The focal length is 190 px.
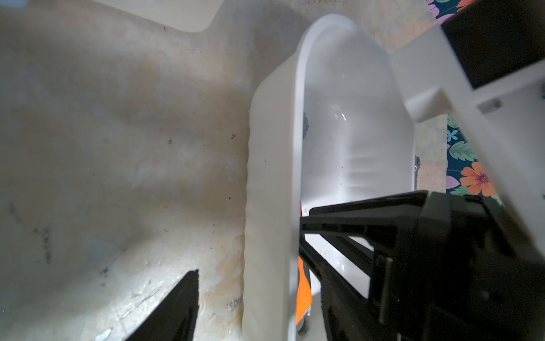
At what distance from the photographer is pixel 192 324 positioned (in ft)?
0.26

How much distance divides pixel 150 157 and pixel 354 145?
18.6cm

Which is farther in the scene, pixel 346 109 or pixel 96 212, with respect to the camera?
pixel 346 109

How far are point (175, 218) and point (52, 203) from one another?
55mm

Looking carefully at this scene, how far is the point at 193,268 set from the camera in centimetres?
12.7

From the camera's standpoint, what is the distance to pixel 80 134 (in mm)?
95

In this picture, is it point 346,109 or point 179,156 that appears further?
point 346,109

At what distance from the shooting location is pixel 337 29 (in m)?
0.10

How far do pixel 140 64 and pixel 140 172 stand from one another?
57 millimetres

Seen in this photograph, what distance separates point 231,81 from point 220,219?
0.314 ft

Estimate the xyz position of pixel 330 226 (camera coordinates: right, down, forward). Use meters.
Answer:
(0.041, 0.033, 0.120)

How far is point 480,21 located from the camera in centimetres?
5.2

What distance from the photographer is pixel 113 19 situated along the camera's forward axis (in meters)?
0.10

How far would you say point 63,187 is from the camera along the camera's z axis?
3.60 inches

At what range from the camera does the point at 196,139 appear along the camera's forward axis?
0.13 m

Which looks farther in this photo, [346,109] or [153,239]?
[346,109]

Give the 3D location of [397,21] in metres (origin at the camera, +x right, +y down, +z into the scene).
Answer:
(0.225, -0.237, 0.322)
